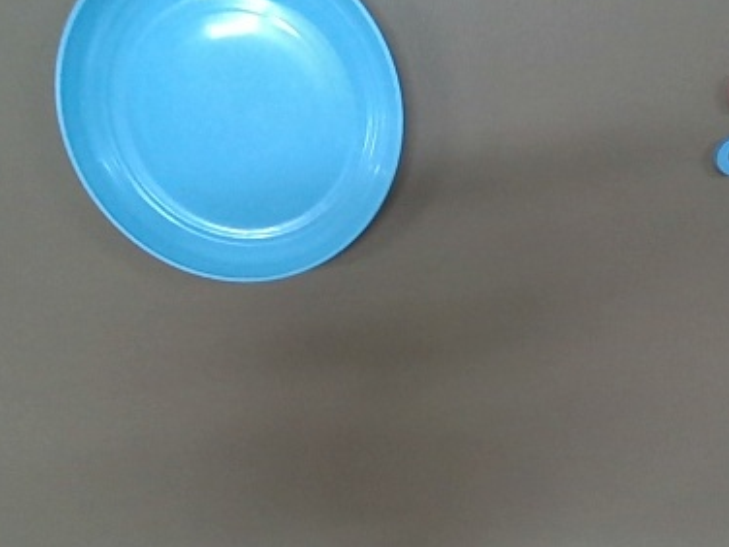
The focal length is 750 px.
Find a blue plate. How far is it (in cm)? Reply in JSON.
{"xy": [229, 103], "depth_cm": 44.7}
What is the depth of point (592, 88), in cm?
45.5
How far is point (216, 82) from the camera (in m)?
0.441
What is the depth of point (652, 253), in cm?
49.5
